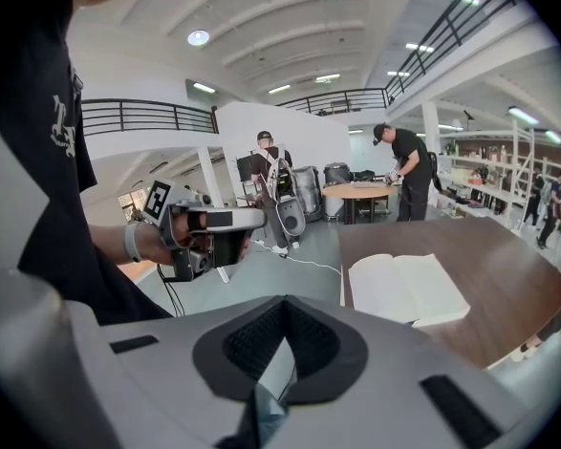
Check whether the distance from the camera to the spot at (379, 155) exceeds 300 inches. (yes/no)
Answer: no
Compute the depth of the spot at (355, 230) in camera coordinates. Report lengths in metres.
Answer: 0.759 metres
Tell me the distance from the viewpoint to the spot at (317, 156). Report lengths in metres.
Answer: 3.582 metres
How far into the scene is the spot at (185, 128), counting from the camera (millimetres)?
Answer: 3389 millimetres
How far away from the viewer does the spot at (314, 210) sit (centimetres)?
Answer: 278.6 centimetres
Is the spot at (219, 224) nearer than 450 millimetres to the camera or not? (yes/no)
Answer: yes
